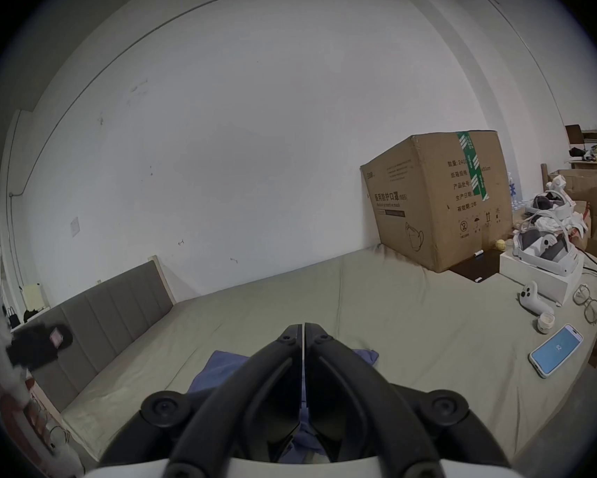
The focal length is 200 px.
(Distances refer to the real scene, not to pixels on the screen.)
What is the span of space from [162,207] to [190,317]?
78.8 cm

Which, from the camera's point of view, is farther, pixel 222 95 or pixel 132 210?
pixel 132 210

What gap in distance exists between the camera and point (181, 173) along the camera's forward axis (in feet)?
3.715

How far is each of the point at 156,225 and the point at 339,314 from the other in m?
1.333

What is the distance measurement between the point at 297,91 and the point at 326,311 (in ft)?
4.177

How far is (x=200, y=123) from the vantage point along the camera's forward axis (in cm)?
108.2

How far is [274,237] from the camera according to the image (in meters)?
1.201

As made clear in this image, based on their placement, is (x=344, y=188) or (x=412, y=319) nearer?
(x=412, y=319)

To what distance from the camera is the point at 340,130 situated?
1.103 meters

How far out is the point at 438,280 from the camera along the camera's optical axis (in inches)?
22.03

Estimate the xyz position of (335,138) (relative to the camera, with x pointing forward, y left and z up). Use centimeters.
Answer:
(111.2, -22.2, 61.8)

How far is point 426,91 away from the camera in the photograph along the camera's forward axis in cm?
102.9

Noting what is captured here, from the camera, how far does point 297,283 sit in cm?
95.8

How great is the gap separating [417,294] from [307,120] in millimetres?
1113

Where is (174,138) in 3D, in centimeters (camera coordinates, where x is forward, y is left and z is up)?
(109.2, 85.6, 70.1)

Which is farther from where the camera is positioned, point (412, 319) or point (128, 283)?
point (128, 283)

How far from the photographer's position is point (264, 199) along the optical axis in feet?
3.830

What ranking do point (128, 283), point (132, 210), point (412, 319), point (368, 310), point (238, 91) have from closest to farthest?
point (412, 319)
point (368, 310)
point (128, 283)
point (238, 91)
point (132, 210)

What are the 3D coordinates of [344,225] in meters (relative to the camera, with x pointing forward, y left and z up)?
(1.192, -0.281, 0.085)

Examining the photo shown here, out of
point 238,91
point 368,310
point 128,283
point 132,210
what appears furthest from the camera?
point 132,210

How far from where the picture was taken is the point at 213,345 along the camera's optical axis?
1.944 ft

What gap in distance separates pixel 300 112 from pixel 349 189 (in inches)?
22.71

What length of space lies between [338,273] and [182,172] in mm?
1153
